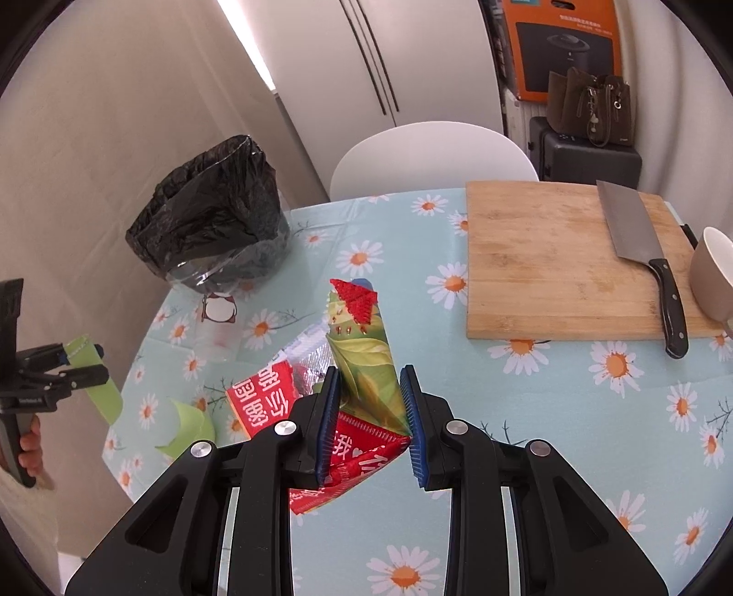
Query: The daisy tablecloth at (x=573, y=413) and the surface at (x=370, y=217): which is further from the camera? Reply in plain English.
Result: Farther: the surface at (x=370, y=217)
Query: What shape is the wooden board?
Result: The wooden board is rectangular.
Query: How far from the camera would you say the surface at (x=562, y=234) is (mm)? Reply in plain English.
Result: Estimated at 266 millimeters.
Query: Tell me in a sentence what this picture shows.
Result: The picture shows two black grippers handling colourful wrappers and green scraps at a table covered with a flowery cloth.
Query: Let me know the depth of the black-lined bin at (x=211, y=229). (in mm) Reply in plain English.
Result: The black-lined bin at (x=211, y=229) sits about 278 millimeters away.
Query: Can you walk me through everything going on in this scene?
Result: A black gripper holds crumpled, colourful wrappers above a table with a light blue floral cloth, and another gripper held by a hand reaches in from the left with a green piece. On the table are a bin with a black liner, and a wooden board with a large knife on it beside a mug. Behind the table are a white chair, white cabinet doors, and a brown bag on a dark case near an orange box.
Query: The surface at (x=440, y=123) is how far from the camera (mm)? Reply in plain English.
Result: The depth is 419 millimeters.
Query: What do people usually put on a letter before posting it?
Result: A stamp
